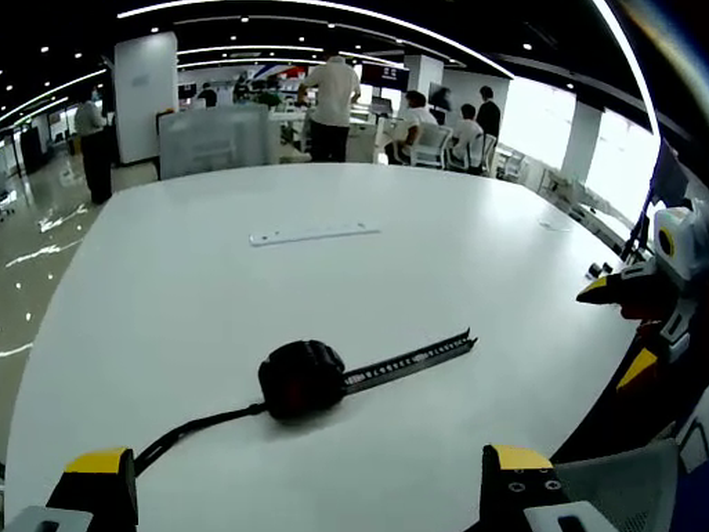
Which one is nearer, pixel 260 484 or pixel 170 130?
pixel 260 484

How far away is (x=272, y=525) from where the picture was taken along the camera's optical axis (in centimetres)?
18.0

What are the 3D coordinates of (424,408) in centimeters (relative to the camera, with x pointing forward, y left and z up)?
(31.6, -8.9, -16.7)

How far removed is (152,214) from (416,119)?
3.112m

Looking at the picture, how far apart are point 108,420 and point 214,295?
0.840 feet

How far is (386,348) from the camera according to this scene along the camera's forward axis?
1.272 feet

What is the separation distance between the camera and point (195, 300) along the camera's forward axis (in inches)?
16.07

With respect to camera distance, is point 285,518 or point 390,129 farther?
point 390,129

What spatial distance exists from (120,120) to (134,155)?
0.766 meters

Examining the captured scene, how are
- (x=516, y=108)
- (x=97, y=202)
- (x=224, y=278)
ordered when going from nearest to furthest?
(x=224, y=278) < (x=97, y=202) < (x=516, y=108)

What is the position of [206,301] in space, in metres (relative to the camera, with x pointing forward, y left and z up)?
(0.410, 0.228, -0.051)

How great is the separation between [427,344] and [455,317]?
0.305ft

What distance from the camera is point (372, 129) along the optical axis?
3465 millimetres

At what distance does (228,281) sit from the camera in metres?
0.459

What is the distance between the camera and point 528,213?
3.712ft

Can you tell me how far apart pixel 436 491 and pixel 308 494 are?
0.133 m

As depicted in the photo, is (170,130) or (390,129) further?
(390,129)

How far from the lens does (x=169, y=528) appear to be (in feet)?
0.479

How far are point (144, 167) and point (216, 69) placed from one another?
3106mm

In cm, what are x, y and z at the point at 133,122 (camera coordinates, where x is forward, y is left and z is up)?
(364.5, 372.7, 276.2)

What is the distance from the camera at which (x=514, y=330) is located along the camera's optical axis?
0.464m

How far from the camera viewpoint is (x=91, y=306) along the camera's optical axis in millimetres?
353

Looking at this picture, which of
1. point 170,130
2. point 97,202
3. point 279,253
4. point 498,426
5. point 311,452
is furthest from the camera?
point 97,202
